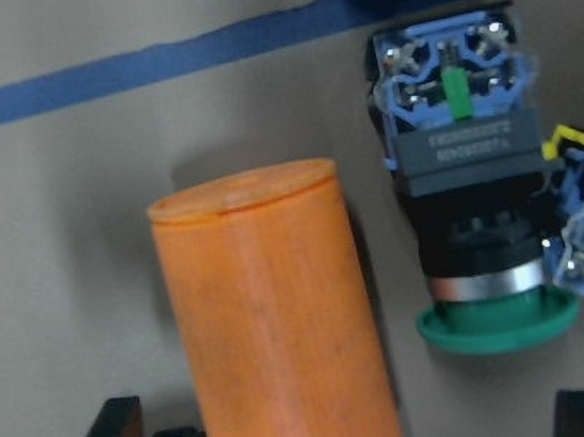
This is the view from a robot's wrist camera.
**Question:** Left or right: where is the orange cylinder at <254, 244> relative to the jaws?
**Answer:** left

